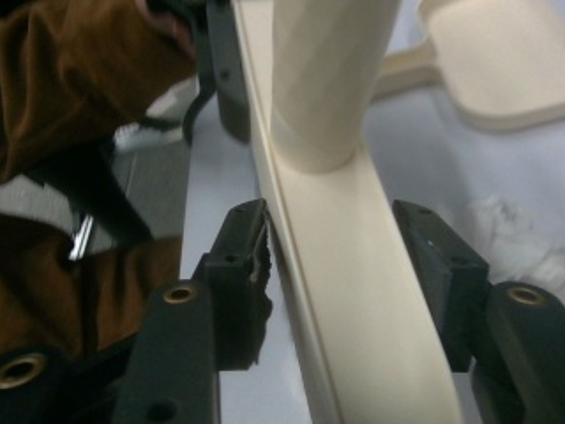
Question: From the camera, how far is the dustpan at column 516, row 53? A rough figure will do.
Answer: Looks like 29 centimeters.

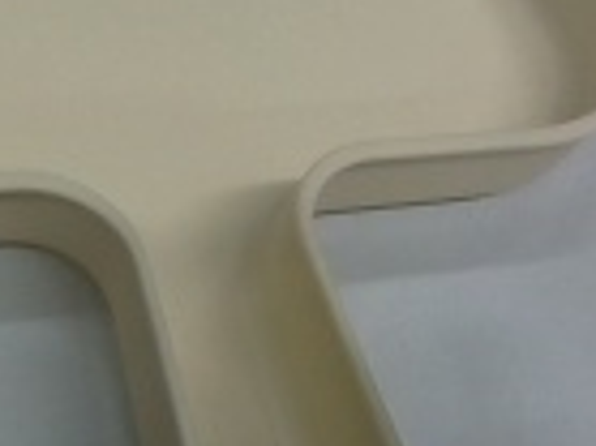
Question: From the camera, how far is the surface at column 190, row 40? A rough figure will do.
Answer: Looks like 17 centimeters.

